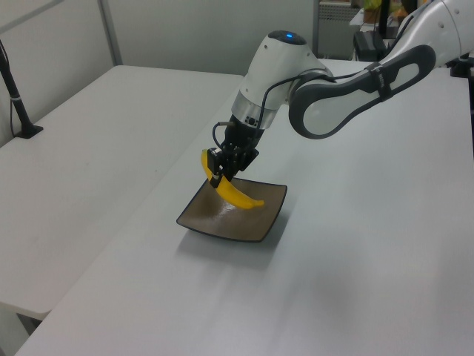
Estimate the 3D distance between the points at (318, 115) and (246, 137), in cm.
18.0
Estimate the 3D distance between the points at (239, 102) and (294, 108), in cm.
13.1
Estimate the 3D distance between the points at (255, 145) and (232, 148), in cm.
4.8
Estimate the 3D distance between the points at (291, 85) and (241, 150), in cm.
18.1
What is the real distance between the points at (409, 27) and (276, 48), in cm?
23.0
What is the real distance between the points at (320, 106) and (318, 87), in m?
0.033
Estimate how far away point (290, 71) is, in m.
0.822
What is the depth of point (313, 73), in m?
0.827
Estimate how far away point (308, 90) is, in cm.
77.9
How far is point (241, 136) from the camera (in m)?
0.902
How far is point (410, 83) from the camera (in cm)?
77.2
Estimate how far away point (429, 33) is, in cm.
75.8
